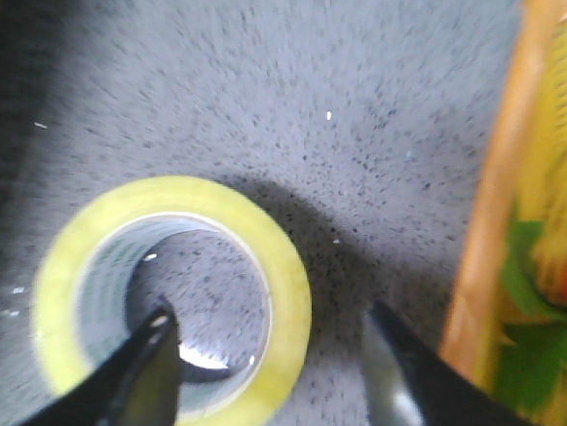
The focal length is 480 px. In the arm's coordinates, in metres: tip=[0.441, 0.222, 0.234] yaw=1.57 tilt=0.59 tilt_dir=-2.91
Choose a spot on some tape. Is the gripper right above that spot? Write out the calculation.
Tape: pixel (94, 255)
Where the gripper would land: (294, 325)
Error right in the image ≈ -0.081 m
Error up in the image ≈ 0.031 m
Image right, in the arm's axes = (cos(yaw), sin(yaw)) = (cos(1.57), sin(1.57)) = (0.001, 1.000)
Image up, in the arm's axes = (-sin(yaw), cos(yaw)) = (-1.000, 0.001)
Move = error right * image right + error up * image up = -0.081 * (0.001, 1.000) + 0.031 * (-1.000, 0.001) = (-0.031, -0.081) m
Goal = tip + move = (0.441, 0.222) + (-0.031, -0.081) = (0.410, 0.141) m
Distance to move = sqrt((-0.031)^2 + (-0.081)^2) = 0.087 m
Lined up (within 0.02 m)? 0.087 >= 0.02, so no
